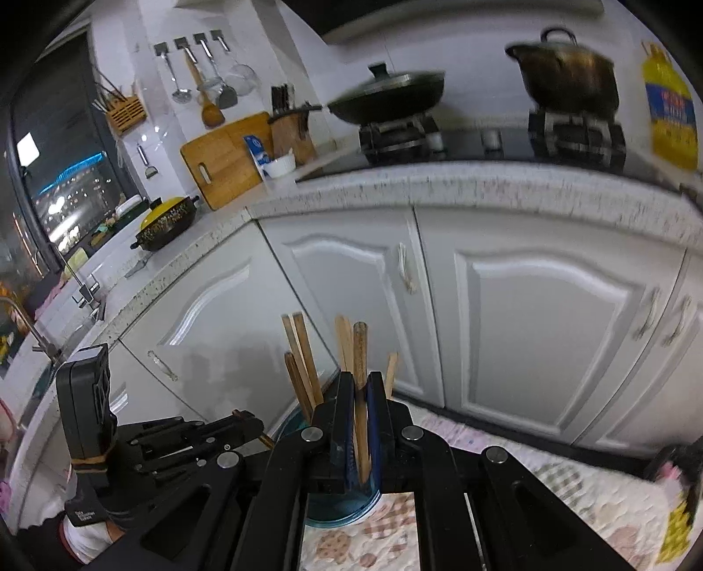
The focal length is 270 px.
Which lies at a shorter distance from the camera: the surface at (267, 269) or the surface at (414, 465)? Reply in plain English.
Of the surface at (267, 269) and the surface at (414, 465), the lower depth value goes to the surface at (414, 465).
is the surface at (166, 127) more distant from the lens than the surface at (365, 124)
yes
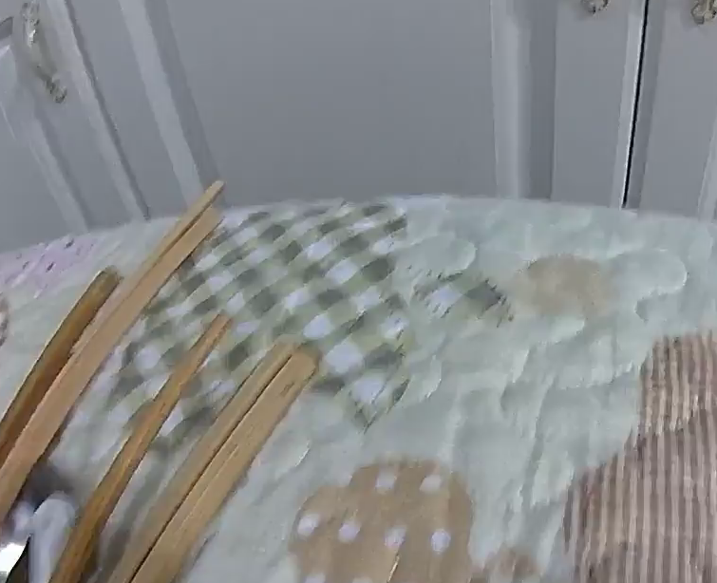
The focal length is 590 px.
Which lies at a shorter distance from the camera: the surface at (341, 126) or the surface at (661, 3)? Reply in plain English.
Of the surface at (341, 126) and the surface at (661, 3), the lower depth value goes to the surface at (661, 3).
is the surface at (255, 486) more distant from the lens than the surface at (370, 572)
yes
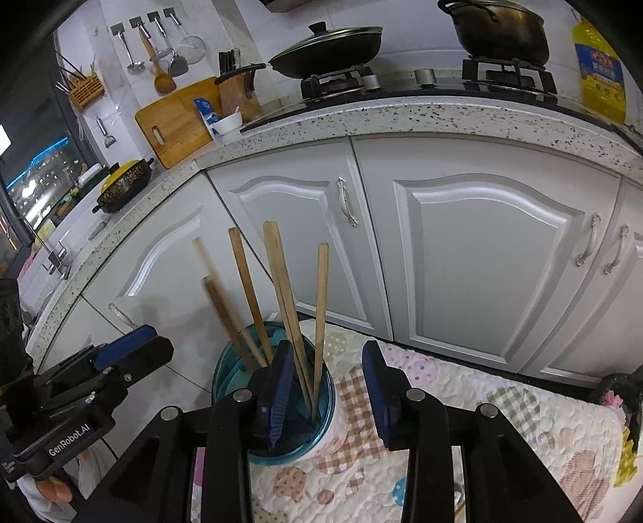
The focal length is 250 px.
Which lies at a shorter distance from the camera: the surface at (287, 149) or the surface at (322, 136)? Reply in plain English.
Of the surface at (287, 149) and the surface at (322, 136), the lower depth value goes to the surface at (322, 136).
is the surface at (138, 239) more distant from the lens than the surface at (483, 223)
yes
